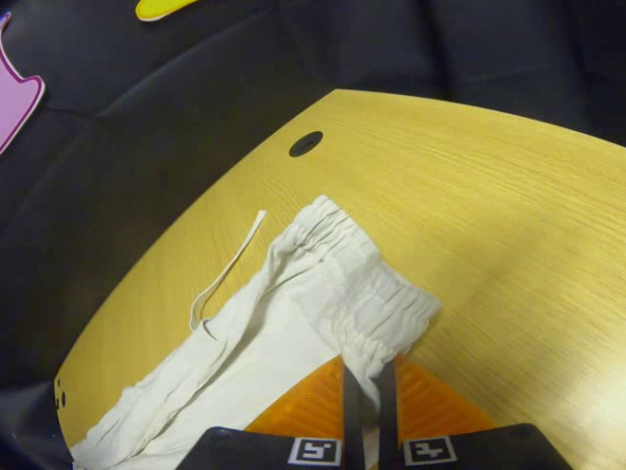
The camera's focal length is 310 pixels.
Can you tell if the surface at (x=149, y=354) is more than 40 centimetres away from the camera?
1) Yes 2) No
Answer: 2
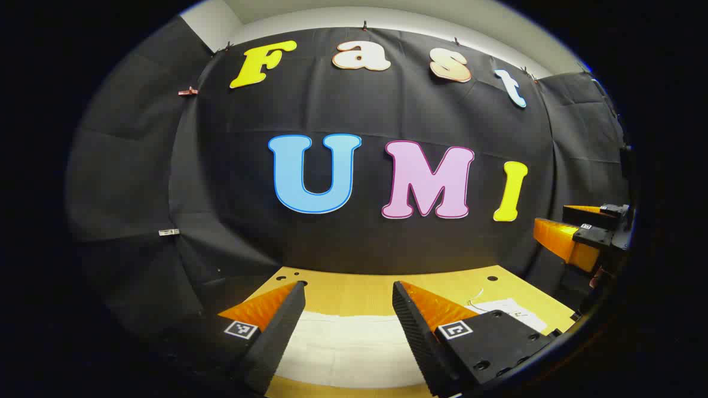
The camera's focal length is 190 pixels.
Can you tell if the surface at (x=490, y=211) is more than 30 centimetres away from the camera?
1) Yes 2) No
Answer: 1
